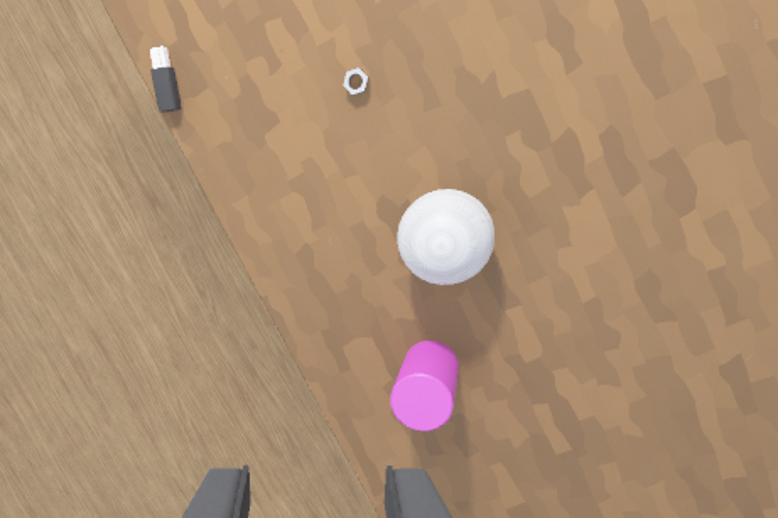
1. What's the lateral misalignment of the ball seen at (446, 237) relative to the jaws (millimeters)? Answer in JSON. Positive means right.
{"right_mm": 81}
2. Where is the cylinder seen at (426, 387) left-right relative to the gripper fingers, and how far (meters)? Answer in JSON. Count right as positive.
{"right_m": 0.072}
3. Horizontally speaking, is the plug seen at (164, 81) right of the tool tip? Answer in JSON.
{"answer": false}
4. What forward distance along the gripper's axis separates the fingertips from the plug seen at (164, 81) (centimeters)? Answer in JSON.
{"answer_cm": 38.7}
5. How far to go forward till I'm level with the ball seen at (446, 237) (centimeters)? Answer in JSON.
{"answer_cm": 26.5}
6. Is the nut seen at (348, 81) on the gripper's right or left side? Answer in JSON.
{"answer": "right"}
